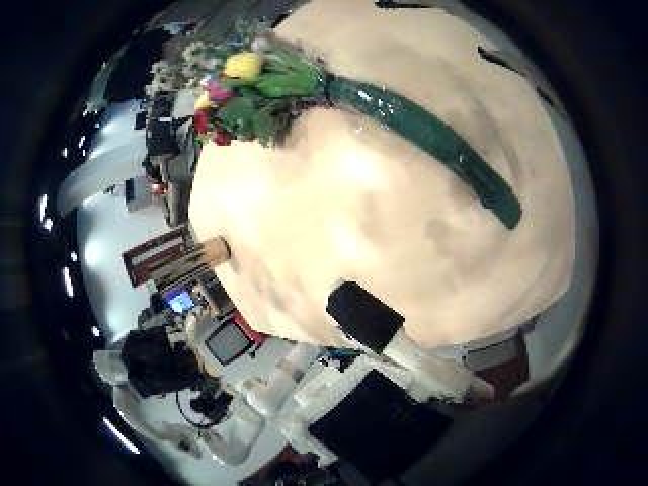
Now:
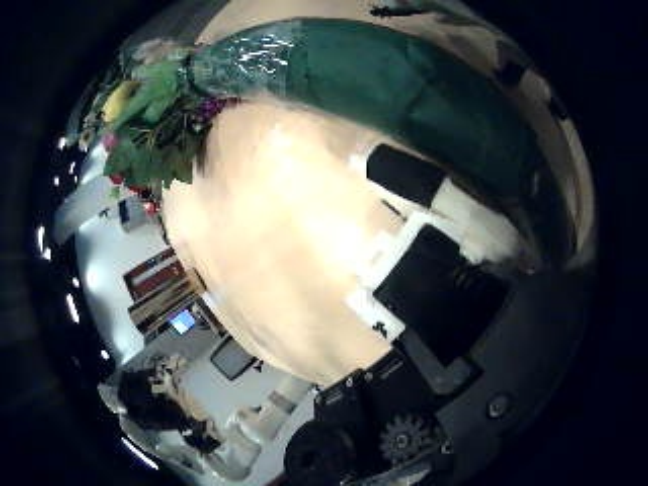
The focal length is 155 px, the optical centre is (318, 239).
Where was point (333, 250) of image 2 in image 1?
[385, 197]
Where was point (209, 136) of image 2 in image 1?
[297, 120]
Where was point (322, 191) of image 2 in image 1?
[384, 165]
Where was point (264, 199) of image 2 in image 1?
[343, 167]
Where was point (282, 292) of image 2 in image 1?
[337, 234]
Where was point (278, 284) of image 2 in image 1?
[336, 227]
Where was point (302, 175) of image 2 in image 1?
[374, 156]
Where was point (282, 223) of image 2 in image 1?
[354, 182]
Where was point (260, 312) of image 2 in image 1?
[303, 263]
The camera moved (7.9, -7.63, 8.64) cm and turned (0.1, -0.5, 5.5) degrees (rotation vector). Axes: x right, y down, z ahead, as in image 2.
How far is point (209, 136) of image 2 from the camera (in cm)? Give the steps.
Match in image 1: (297, 120)
Lens distortion: too large to triangulate
Depth by eye ≈ 14.3 cm
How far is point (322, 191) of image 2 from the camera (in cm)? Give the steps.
Match in image 1: (384, 165)
Lens distortion: too large to triangulate
Depth by eye ≈ 10.3 cm
